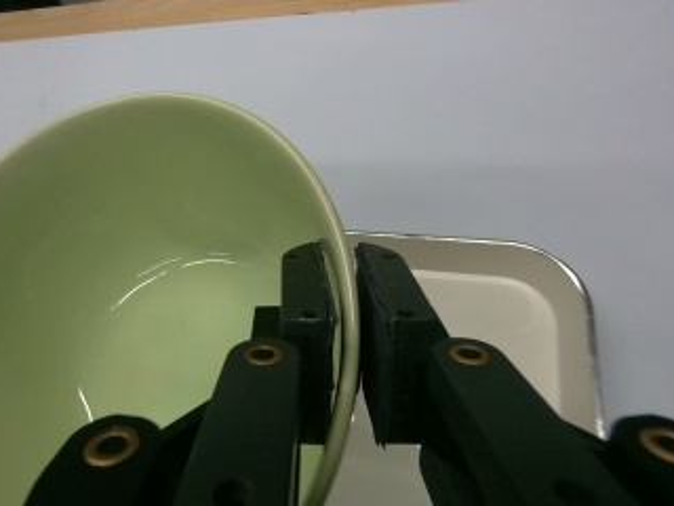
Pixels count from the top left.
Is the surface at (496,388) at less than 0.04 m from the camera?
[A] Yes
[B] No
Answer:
B
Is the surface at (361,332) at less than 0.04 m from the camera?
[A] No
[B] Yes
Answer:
A
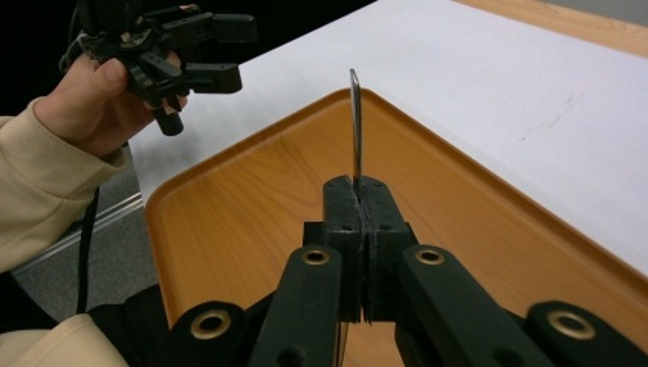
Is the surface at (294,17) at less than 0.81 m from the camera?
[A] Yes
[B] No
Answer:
B
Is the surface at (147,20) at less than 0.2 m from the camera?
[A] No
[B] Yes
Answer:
A
